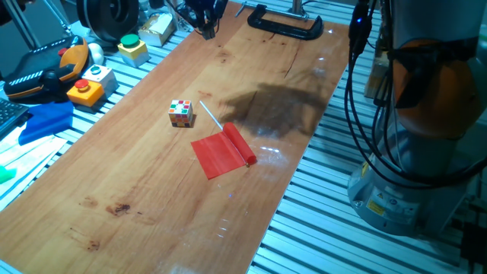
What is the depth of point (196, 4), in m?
0.791
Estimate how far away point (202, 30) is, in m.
0.846
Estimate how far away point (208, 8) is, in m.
0.812
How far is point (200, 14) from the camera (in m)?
0.805
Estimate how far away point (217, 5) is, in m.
0.837
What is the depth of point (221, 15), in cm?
83.8
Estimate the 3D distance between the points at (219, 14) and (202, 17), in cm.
4.8
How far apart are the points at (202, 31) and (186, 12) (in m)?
0.067
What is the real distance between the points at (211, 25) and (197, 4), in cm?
7.1
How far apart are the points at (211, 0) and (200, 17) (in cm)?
4.5
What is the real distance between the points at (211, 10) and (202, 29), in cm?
5.2
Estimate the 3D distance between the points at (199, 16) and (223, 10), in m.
0.062
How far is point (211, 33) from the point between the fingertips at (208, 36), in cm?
1.0
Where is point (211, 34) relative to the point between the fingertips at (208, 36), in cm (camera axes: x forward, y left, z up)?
-0.7, -0.8, 0.4
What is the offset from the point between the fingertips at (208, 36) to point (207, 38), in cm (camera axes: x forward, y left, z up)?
-1.3, 0.2, -0.7
